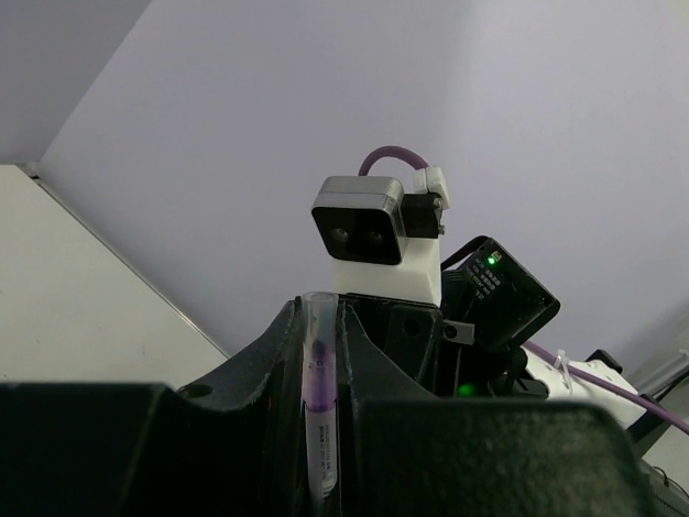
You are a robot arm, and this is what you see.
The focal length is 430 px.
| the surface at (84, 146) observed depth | 28.5 inches |
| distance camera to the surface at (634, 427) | 17.0 inches |
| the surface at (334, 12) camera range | 25.5 inches |
